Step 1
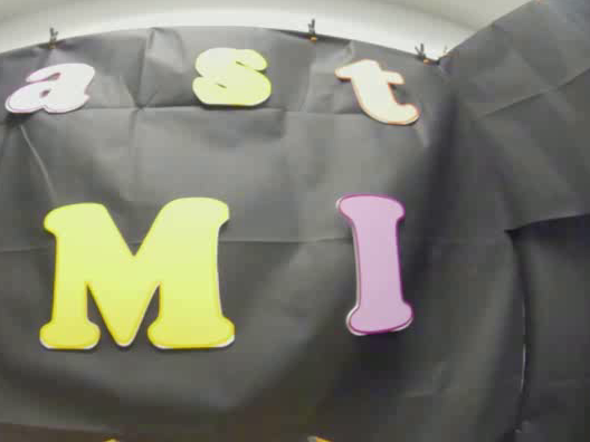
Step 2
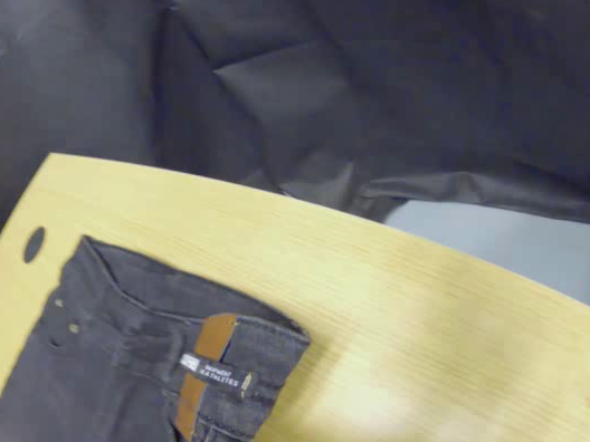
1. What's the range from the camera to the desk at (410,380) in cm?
17.2
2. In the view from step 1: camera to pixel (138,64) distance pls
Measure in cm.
75.9
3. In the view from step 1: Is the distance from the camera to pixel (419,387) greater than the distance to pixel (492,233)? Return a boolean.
False
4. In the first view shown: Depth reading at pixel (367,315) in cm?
65.7
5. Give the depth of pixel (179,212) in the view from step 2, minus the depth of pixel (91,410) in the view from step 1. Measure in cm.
-14.2
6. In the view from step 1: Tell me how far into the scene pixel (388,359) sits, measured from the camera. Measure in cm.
66.2
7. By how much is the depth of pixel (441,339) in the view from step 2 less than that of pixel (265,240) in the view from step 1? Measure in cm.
46.5
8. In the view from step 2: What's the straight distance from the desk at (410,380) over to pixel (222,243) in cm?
16.6
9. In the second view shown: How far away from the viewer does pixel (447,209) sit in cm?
98.8
